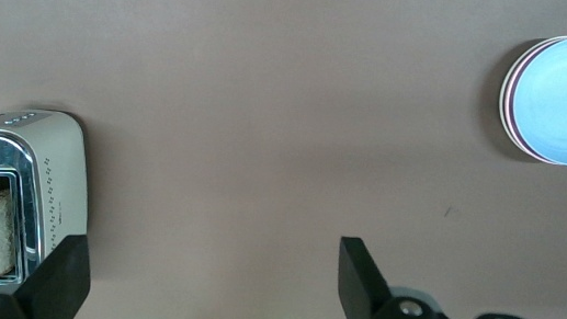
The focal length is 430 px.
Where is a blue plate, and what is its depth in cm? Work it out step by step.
Position in the image: (560, 101)
Endpoints: (550, 46), (550, 159)
Size in pixels = 159 - 46 = 113 px
True size ≈ 17.8 cm
Depth = focal length × true size / size in pixels = 430 × 17.8 / 113 = 67.7 cm
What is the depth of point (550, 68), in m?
0.653
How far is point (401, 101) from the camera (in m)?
0.684
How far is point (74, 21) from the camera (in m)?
0.668
